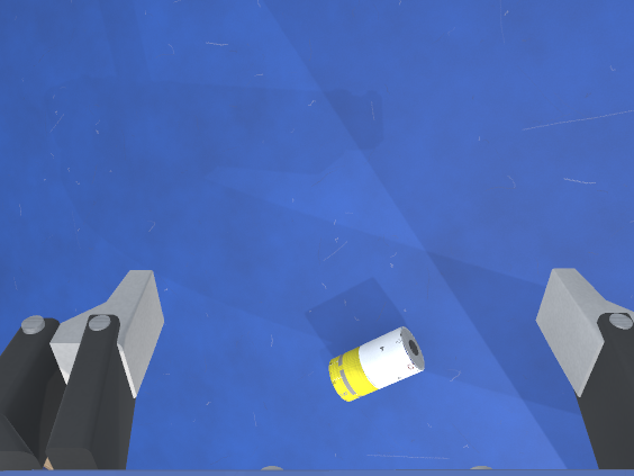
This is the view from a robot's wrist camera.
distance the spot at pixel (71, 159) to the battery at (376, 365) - 12.3 inches
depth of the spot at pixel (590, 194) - 12.5 inches
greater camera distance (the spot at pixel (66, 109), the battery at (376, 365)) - The spot at pixel (66, 109)
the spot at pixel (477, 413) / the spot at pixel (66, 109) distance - 16.2 inches
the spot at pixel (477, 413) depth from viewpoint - 14.4 inches
